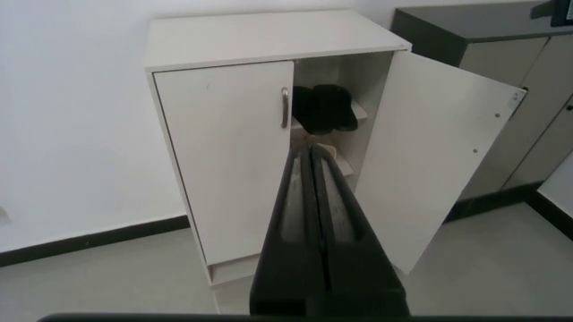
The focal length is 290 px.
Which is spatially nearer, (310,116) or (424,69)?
(424,69)

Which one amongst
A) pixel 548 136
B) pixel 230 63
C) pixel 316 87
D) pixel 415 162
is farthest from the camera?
pixel 548 136

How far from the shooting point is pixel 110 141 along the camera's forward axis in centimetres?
87.9

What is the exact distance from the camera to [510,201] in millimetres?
1425

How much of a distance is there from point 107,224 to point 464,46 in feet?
4.156

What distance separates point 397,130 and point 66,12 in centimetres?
82.0

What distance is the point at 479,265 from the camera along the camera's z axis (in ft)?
3.943

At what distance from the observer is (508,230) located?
1.326m

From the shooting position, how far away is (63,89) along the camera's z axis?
0.749 m

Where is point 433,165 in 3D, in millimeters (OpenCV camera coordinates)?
(360, 5, 704)

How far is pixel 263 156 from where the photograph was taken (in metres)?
0.693

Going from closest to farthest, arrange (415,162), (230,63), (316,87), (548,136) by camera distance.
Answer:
(230,63), (415,162), (316,87), (548,136)

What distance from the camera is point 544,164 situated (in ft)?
4.175

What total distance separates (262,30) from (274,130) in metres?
0.220

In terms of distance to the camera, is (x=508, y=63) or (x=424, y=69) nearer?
(x=424, y=69)

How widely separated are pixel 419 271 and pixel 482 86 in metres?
0.847

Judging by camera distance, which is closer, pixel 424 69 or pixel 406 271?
pixel 424 69

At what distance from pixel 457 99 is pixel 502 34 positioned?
282 mm

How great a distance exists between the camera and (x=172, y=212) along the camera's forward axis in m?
1.152

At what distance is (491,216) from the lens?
137.4 cm

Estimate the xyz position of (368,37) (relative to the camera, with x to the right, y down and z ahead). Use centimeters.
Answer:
(18.5, -28.1, 64.4)

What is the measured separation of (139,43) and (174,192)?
1.761ft

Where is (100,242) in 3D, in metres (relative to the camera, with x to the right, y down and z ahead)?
(-0.716, 0.308, 1.129)
